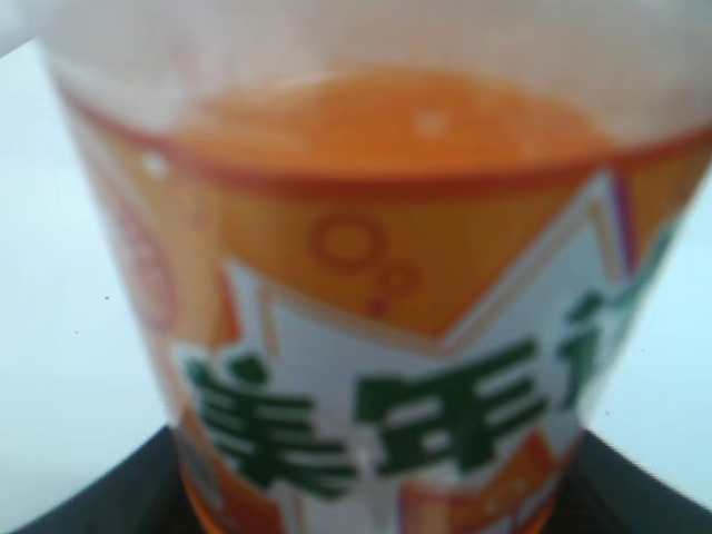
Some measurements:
The camera sees the surface at x=60, y=269 at a depth of 25 centimeters.
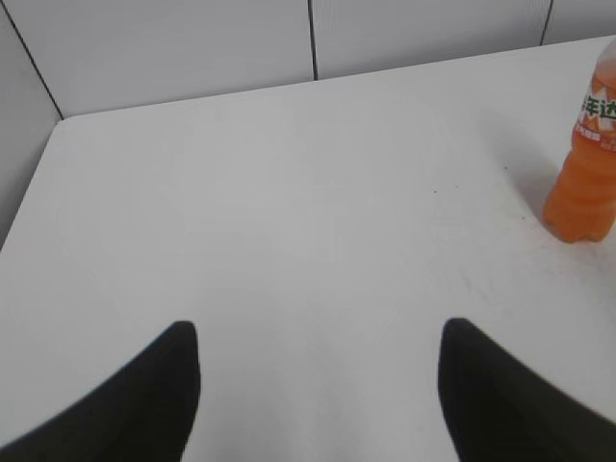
The camera sees the surface at x=1, y=222 at a depth of 57 centimeters.
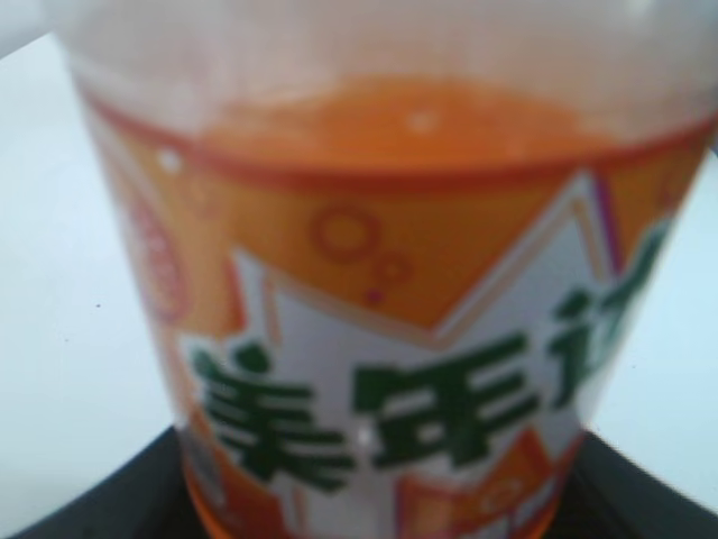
The camera sees the surface at x=54, y=490 at a depth of 18 centimeters.
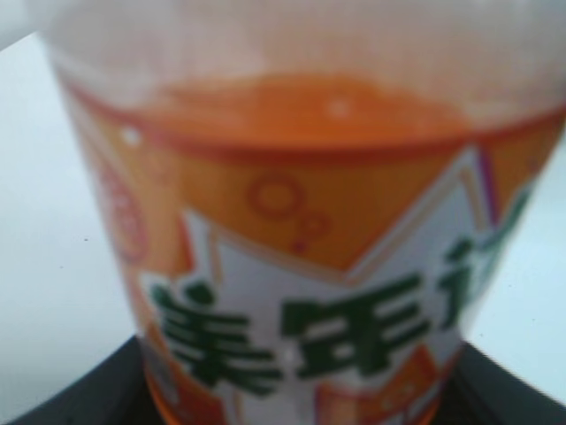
The camera sees the surface at x=9, y=330 at a depth of 20 centimeters.
